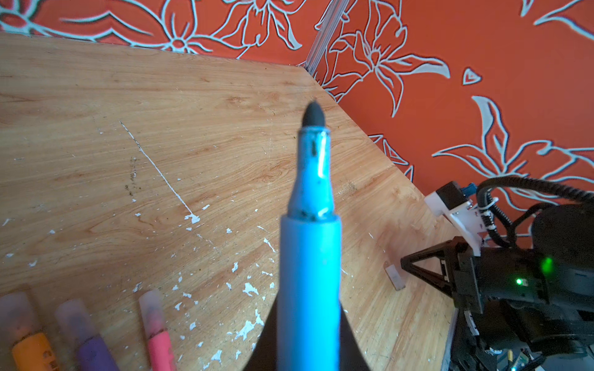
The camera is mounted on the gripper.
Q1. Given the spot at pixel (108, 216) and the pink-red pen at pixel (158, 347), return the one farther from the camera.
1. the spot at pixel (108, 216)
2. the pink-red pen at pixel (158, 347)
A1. 1

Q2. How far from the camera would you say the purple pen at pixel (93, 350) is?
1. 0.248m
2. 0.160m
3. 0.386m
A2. 2

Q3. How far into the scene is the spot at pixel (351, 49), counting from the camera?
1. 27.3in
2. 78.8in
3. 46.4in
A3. 1

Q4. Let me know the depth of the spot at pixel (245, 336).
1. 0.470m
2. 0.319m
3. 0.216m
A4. 3

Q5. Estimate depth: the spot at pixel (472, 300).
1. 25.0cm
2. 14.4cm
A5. 1

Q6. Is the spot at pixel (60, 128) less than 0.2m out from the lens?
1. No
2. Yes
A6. 1

